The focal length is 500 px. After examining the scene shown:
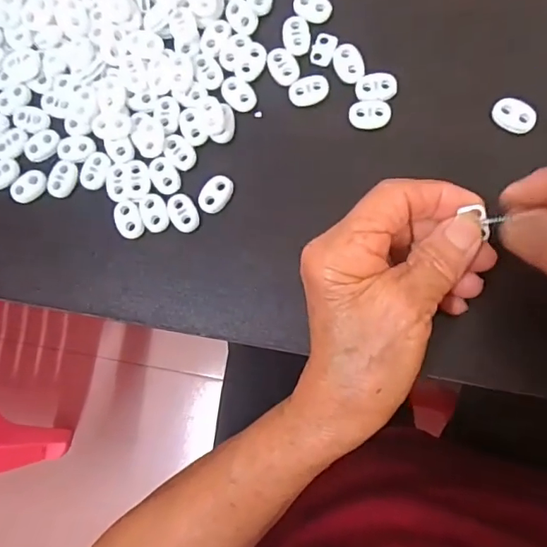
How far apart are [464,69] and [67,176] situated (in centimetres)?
23.5

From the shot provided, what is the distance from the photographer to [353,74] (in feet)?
0.950

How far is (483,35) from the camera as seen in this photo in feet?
0.952

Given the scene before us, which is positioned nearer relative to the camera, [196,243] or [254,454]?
[254,454]

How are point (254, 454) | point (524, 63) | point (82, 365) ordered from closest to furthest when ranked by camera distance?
1. point (254, 454)
2. point (524, 63)
3. point (82, 365)

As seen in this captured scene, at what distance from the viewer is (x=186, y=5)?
0.301 meters

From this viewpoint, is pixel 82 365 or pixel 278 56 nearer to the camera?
pixel 278 56

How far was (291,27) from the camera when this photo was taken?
0.298 metres

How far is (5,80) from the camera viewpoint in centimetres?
31.2

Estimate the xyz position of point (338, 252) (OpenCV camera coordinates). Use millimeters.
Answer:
(27, -8, 207)

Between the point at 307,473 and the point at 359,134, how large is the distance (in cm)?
18.2

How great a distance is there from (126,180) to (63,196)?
1.57 inches

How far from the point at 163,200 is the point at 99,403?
34.90 inches

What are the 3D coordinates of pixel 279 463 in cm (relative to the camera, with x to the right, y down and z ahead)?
(0.3, 8.8, 23.0)

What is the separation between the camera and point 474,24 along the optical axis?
0.961ft

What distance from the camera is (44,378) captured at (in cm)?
109.8

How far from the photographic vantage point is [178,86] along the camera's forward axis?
0.296 meters

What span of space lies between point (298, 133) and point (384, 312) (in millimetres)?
133

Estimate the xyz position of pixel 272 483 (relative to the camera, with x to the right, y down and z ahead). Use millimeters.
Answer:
(-1, 100, 235)

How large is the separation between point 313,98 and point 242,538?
0.797ft

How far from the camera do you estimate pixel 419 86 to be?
28.7 cm

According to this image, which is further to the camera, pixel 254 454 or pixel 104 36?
pixel 104 36

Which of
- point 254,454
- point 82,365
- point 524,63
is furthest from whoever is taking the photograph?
point 82,365
